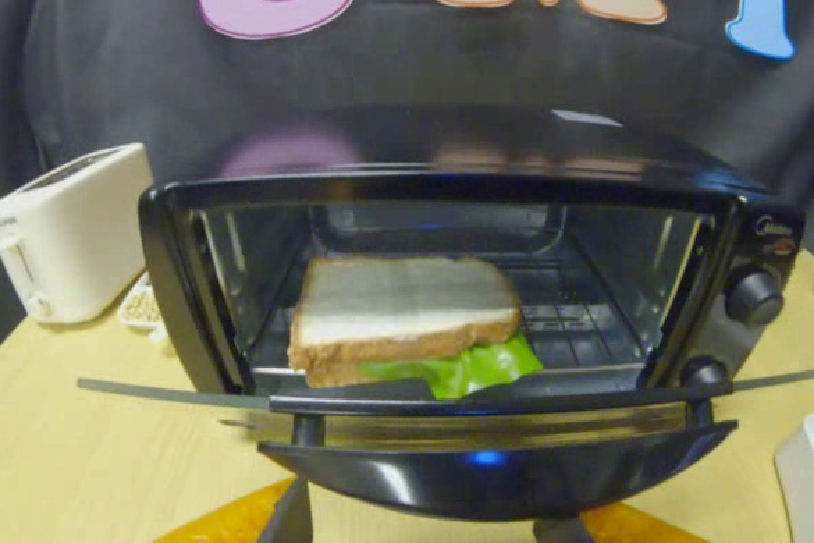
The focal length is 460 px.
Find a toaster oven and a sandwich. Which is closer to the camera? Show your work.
Toaster oven: pixel (639, 241), depth: about 26.7 cm
Sandwich: pixel (404, 318), depth: about 22.1 cm
Comparison: 22.1 < 26.7
Closer: sandwich
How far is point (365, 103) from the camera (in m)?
0.596
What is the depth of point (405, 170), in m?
0.174
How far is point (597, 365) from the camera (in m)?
0.281
